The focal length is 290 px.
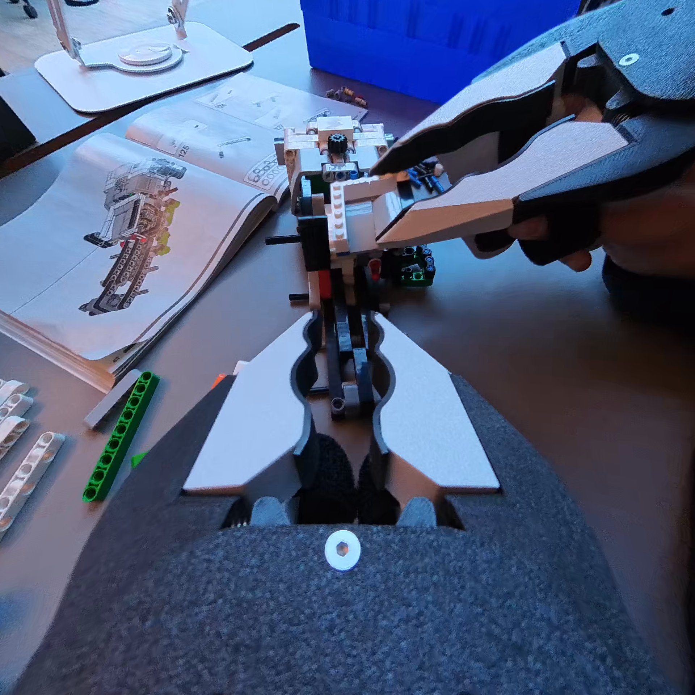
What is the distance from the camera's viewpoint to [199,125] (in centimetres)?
29.3

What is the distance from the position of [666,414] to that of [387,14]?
0.439 metres

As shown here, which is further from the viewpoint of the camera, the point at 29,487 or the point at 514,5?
the point at 514,5

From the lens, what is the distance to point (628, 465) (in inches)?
6.74

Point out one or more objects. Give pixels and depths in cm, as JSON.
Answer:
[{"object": "green beam", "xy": [120, 436], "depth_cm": 16.1}, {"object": "panel", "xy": [353, 218], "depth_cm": 17.1}, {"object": "blue bin", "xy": [413, 37], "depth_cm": 31.1}, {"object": "open instruction booklet", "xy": [150, 225], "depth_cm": 23.1}, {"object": "part-built truck model", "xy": [331, 158], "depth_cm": 19.3}]

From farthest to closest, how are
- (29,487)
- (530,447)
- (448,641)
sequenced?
(29,487), (530,447), (448,641)

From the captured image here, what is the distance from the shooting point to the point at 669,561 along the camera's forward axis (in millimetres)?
150

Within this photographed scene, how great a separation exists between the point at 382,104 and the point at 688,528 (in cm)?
45.6

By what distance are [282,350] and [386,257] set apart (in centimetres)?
12.1

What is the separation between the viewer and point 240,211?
22.9 centimetres

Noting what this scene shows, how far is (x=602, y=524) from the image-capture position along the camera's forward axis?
15.7 centimetres

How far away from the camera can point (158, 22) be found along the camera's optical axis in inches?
16.65

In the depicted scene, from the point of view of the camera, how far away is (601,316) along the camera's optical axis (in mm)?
219

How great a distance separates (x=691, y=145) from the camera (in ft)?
0.324

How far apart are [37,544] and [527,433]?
269 mm

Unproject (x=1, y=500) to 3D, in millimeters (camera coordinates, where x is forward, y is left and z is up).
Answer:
(146, 173, -76)

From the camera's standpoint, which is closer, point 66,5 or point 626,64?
point 626,64

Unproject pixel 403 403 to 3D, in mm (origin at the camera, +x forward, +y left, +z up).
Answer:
(85, -16, -16)
